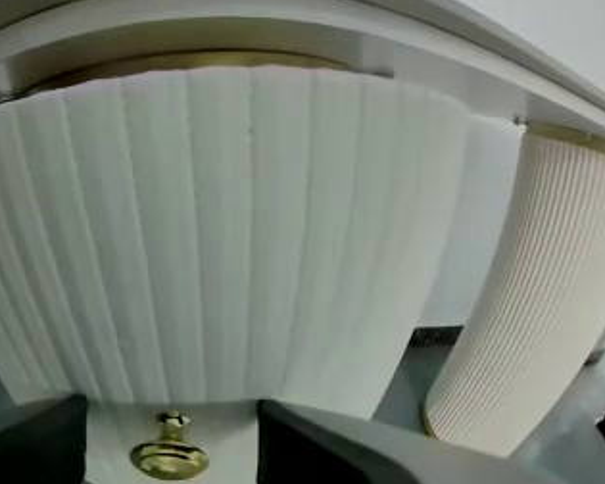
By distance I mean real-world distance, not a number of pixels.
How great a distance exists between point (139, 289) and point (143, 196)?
0.023 metres

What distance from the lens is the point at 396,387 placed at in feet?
2.867

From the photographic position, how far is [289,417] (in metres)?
0.075

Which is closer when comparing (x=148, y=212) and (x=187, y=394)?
(x=148, y=212)

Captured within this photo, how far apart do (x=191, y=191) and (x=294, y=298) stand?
0.128 feet

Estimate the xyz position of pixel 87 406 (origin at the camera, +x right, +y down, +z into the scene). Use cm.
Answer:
(-6.6, 5.6, 6.8)

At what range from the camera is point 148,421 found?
0.076 m

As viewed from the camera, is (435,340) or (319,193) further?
(435,340)

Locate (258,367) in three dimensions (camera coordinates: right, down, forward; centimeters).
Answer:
(-1.1, 3.7, 8.1)

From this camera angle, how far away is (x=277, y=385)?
0.283 ft

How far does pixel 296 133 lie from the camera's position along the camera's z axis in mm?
62

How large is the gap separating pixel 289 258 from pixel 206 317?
0.084 feet

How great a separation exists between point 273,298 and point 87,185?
0.172 feet

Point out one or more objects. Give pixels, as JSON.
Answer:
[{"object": "small gold knob", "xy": [169, 448]}]

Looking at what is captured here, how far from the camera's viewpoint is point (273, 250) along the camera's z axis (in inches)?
2.74

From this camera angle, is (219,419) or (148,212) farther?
(219,419)

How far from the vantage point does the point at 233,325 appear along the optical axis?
73mm

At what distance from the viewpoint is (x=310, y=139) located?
2.50 inches
